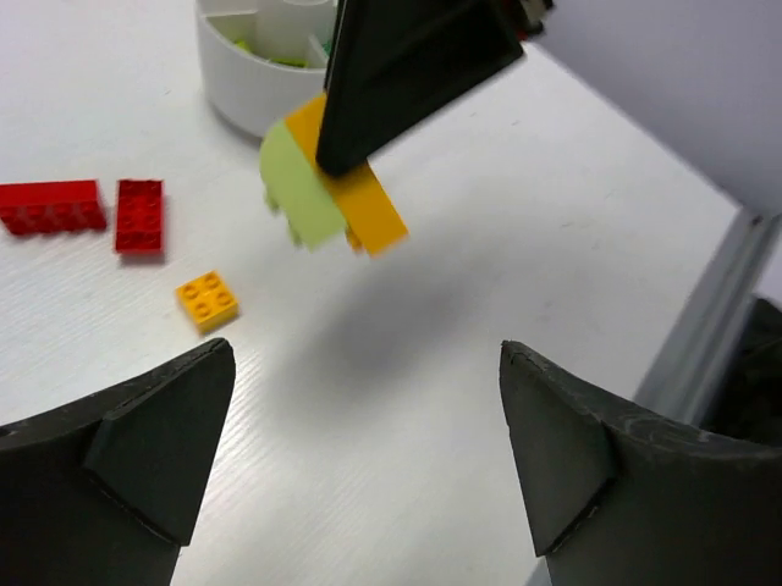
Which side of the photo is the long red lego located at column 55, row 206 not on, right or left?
right
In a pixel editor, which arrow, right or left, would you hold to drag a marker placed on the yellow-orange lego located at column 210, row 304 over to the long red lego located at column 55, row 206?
left
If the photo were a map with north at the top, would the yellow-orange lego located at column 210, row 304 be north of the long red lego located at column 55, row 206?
no
